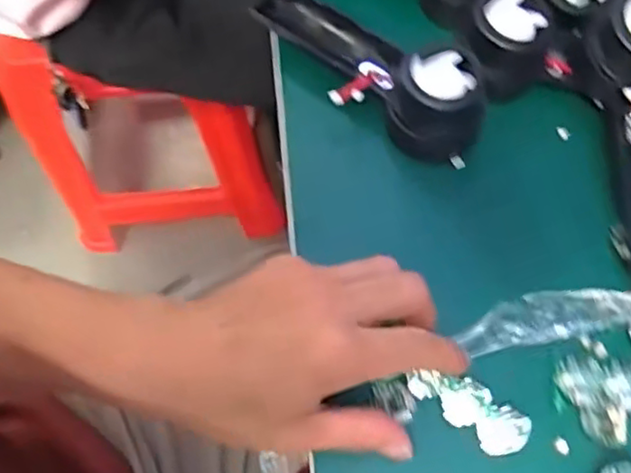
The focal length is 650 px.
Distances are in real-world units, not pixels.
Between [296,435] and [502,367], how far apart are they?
0.386 feet

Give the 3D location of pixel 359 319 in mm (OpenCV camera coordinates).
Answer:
(20, 38, 298)

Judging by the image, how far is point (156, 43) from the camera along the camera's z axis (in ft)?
2.241

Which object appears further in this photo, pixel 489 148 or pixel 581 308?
pixel 489 148

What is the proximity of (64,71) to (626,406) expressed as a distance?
670 mm

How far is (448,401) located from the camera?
0.336m

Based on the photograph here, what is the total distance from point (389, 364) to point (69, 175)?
0.773 m

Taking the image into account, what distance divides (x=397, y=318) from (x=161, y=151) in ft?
3.408

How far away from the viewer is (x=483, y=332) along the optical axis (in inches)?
13.91

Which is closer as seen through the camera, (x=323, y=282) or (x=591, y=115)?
(x=323, y=282)

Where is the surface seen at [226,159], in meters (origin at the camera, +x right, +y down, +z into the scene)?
(-0.130, -0.113, 0.980)

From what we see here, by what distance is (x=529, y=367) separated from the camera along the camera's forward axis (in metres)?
0.345

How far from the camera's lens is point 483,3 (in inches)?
15.35

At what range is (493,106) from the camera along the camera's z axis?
0.412 m

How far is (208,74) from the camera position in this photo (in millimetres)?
715

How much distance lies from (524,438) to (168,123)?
1042 mm

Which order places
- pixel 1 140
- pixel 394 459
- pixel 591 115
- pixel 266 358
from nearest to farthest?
1. pixel 266 358
2. pixel 394 459
3. pixel 591 115
4. pixel 1 140

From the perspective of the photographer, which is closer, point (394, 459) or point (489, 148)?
point (394, 459)

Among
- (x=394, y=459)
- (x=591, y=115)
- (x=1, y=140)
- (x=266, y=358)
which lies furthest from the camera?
(x=1, y=140)

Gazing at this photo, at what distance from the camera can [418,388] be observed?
0.339m

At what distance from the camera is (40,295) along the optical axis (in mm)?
343

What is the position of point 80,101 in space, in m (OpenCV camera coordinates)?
(-0.265, -0.153, 0.772)

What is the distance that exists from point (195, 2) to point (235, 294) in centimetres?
40.8
